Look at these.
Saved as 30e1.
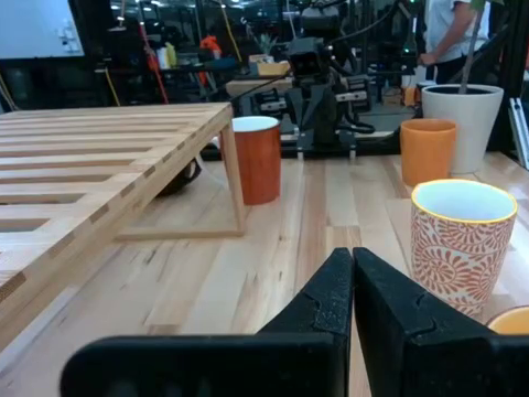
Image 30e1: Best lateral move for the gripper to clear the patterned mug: left.
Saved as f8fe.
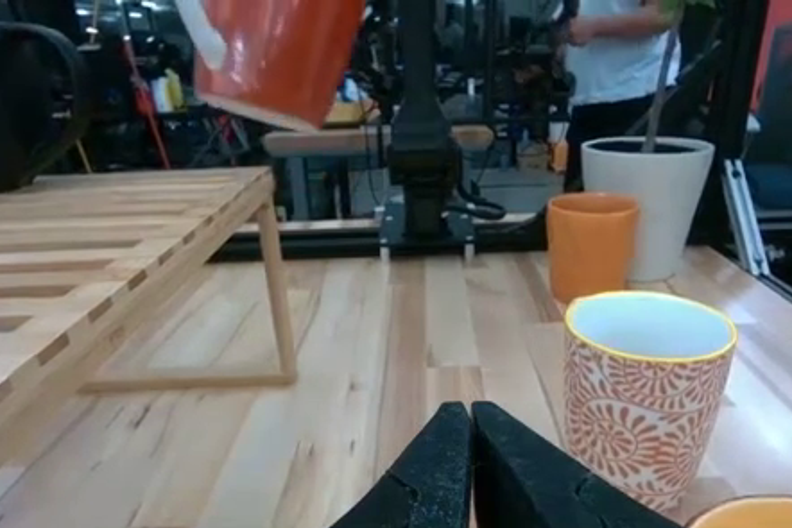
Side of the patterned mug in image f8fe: right.
